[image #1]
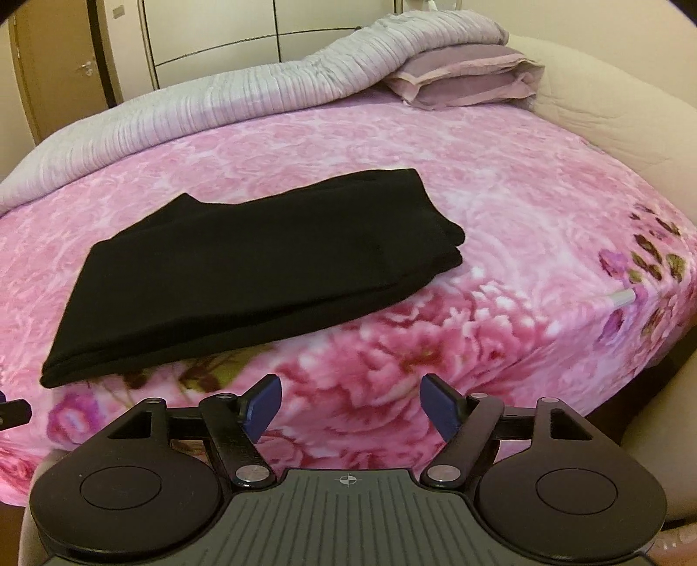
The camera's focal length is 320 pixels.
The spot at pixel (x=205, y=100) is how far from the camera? Approx. 26 inches
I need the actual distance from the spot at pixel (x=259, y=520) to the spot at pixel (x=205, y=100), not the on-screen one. Approx. 36 inches
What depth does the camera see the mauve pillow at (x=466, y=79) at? Approx. 29 inches
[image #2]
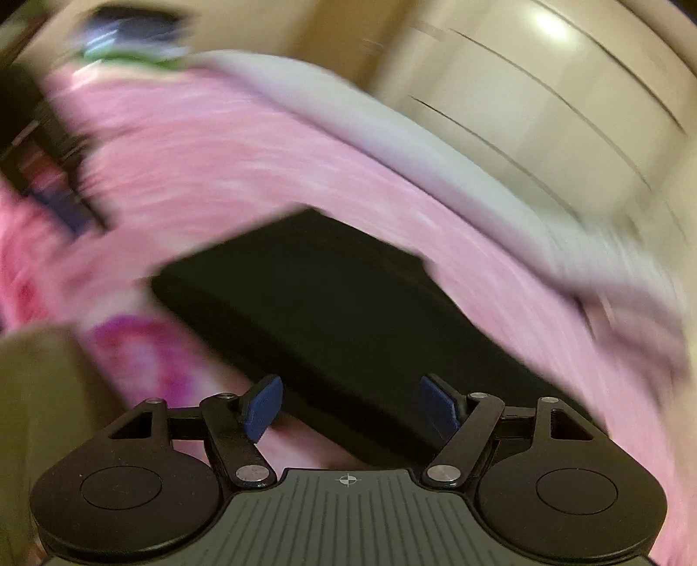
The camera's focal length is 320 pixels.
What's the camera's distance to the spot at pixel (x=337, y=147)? Approx. 27 inches
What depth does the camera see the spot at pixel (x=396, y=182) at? Approx. 28 inches
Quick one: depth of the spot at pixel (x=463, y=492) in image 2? Approx. 2 inches
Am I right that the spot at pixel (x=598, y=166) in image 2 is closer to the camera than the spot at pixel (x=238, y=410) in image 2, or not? No
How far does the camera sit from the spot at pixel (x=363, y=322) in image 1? Approx. 11 inches
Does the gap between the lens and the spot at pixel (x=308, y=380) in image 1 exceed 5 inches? Yes
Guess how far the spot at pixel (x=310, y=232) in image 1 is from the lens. Approx. 12 inches
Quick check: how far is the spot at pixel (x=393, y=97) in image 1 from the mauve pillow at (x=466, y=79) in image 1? Approx. 9 inches
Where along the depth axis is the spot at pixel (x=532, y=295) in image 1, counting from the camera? Approx. 11 inches
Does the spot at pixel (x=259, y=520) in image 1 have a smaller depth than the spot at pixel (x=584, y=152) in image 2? Yes
